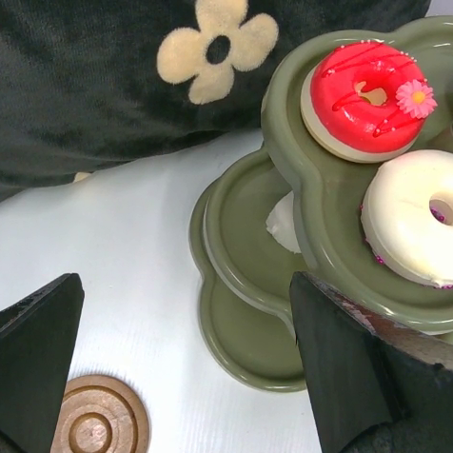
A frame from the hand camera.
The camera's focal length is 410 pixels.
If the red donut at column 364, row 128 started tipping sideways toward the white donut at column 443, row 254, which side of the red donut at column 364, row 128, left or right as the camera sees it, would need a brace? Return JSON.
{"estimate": "right"}

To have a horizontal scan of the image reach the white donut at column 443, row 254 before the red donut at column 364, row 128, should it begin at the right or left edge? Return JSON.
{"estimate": "right"}

